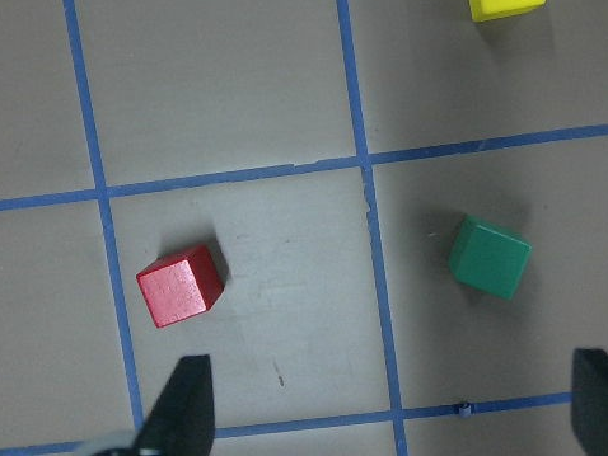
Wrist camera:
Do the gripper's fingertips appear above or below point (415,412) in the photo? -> In the photo, the gripper's fingertips are above point (415,412).
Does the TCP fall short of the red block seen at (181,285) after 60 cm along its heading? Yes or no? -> no
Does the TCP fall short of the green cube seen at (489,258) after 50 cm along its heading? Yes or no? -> no
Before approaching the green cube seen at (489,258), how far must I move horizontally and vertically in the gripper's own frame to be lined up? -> It's 10.3 cm right and 6.1 cm down.
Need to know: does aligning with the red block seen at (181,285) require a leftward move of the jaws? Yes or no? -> yes
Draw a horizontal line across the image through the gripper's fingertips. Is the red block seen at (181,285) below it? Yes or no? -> No.
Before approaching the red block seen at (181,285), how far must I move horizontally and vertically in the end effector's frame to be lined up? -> Shift 14.7 cm left and 8.8 cm down.
